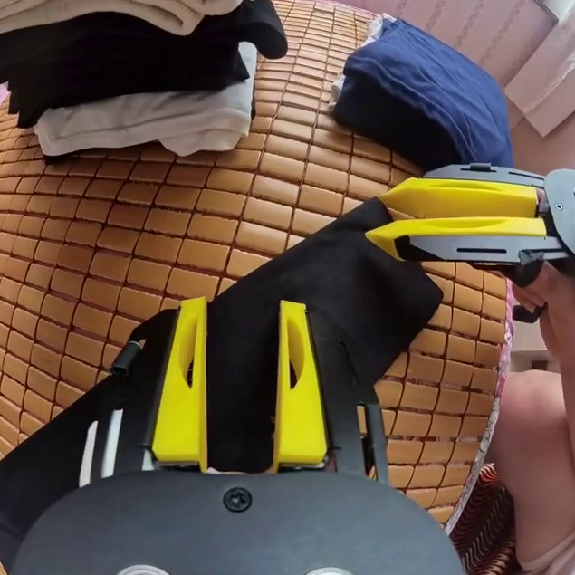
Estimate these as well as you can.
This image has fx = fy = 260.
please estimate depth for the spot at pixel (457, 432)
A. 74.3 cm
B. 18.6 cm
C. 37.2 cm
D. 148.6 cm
B.
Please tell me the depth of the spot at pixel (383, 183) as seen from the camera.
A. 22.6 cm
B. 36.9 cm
A.
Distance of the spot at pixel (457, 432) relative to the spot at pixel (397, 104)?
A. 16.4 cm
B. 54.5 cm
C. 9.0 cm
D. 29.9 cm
D.
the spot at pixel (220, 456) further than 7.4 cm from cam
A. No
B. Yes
B.
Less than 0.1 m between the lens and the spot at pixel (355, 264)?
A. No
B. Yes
A.
